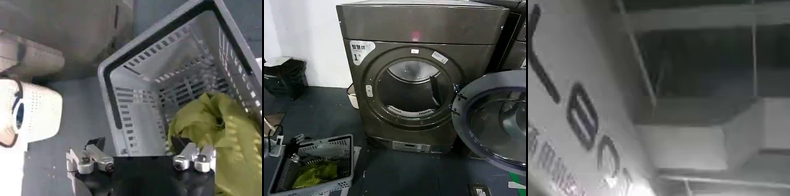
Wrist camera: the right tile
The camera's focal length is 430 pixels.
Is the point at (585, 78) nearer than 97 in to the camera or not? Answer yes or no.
No
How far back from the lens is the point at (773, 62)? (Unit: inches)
191.0 in
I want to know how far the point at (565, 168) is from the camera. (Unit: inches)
126.8 in
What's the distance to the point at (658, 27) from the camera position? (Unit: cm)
410.6 cm
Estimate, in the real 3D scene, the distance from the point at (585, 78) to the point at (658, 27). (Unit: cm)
96.1 cm
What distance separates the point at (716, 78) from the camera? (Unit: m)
5.069 m
